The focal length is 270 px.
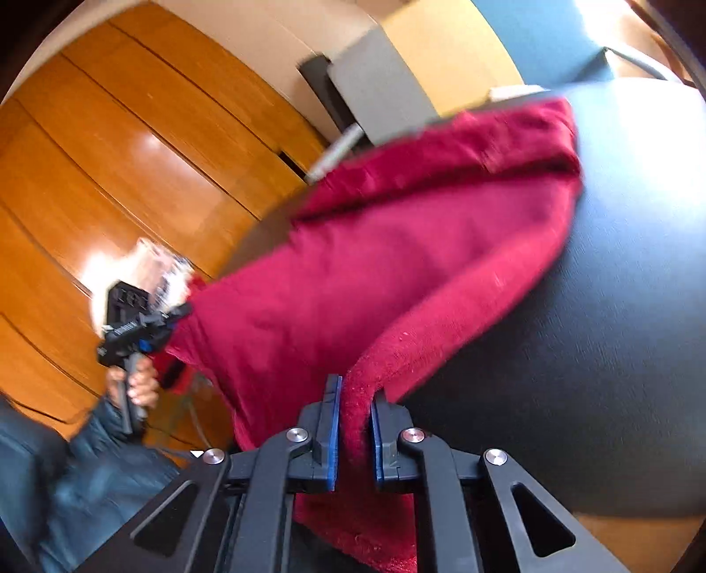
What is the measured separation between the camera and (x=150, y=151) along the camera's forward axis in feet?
2.712

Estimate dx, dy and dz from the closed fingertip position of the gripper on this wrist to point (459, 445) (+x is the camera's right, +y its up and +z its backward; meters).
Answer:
(0.059, -0.041, 0.000)

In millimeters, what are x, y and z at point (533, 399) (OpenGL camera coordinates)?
(97, -50, -116)

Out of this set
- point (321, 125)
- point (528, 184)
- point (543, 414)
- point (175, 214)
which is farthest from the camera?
point (321, 125)

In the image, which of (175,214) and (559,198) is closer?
(559,198)

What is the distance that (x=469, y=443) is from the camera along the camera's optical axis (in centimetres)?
12.7

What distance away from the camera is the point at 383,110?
91.6 centimetres

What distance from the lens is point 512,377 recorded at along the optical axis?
0.131 metres

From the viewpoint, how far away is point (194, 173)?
996mm

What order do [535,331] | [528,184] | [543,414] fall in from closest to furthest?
[543,414] → [535,331] → [528,184]

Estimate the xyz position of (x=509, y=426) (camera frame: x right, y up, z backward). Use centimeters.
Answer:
(8.4, -6.4, -11.7)

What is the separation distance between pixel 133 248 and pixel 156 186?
0.297 metres

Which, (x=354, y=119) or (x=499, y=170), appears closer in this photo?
(x=499, y=170)

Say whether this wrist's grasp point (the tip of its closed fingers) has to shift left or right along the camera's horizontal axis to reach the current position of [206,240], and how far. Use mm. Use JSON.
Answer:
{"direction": "left", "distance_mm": 663}

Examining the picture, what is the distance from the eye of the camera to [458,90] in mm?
684

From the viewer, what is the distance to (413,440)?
2.89 inches

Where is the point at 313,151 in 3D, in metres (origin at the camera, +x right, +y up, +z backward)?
(-0.229, 0.910, -1.389)

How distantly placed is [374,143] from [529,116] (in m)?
1.038

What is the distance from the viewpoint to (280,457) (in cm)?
6.7

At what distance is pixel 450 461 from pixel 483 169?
244mm

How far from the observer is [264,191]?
1234mm

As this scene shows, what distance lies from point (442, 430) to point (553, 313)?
0.099 meters

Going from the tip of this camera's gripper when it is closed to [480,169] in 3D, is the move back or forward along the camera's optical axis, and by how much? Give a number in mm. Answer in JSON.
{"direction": "forward", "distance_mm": 82}

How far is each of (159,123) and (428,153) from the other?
4.446 ft

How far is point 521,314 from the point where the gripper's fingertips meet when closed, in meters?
0.111

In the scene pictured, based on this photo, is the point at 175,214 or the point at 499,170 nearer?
the point at 499,170

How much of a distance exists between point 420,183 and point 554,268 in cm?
18.3
